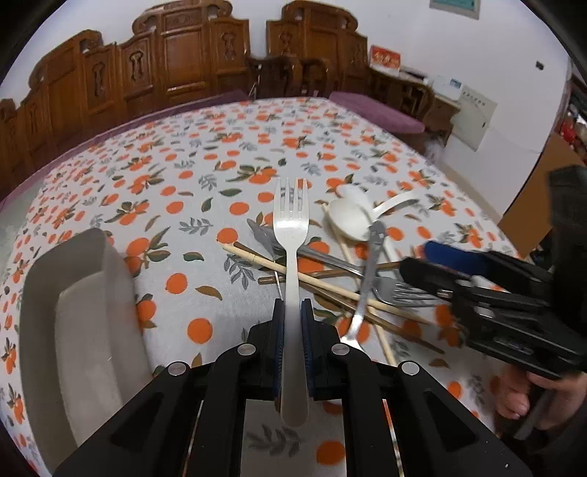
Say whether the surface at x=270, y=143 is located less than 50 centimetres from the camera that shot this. Yes.
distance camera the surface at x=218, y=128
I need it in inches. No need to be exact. Close to 15 inches.
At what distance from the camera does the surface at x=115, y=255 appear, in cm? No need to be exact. Around 14 centimetres.
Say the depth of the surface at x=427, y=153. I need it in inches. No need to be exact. Around 52 inches.
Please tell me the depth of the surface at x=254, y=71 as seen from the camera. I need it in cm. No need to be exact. I'd say 81 centimetres.
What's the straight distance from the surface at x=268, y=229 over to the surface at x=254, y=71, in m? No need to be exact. The distance is about 1.02 metres.
